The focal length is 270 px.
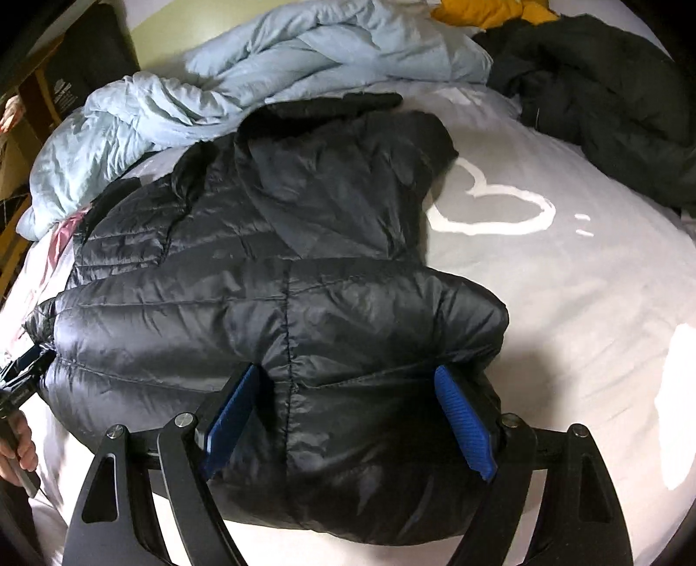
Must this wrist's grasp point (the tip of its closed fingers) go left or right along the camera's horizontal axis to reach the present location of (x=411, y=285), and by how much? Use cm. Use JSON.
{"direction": "right", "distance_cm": 2.6}

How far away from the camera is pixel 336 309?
4.56 inches

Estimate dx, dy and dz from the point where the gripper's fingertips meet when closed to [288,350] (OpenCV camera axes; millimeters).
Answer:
(-28, -10, -10)

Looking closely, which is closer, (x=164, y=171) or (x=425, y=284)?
(x=425, y=284)

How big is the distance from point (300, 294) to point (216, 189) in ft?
0.783

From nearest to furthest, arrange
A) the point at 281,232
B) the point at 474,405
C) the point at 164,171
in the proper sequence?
the point at 474,405 → the point at 281,232 → the point at 164,171

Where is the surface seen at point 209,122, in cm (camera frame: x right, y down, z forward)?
(-29.3, -36.2, 42.6)

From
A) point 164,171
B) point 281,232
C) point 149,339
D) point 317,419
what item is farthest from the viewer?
point 164,171

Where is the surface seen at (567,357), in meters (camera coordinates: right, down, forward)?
(0.130, 0.038, 0.115)

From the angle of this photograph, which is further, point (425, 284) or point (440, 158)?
point (440, 158)

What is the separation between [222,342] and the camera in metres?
0.125

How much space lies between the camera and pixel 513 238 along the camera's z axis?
6.75 inches

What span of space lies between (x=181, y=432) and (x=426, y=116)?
0.298 meters

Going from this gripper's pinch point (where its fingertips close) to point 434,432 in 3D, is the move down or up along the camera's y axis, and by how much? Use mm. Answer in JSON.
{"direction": "down", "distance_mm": 22}

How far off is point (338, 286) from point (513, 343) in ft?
0.348

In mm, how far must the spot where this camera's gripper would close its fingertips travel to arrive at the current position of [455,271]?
95

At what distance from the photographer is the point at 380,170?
0.174m

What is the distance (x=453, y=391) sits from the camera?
0.294ft

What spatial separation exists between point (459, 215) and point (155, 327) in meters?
0.232

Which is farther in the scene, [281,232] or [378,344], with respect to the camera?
[281,232]

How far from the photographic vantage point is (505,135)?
0.868 feet

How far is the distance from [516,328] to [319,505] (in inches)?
5.53

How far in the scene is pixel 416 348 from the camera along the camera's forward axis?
111mm

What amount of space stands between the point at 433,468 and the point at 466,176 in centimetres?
24.4

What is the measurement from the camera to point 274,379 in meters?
0.119

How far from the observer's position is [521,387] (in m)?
0.116

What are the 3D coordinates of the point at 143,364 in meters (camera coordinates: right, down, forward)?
(-0.128, 0.044, 0.128)
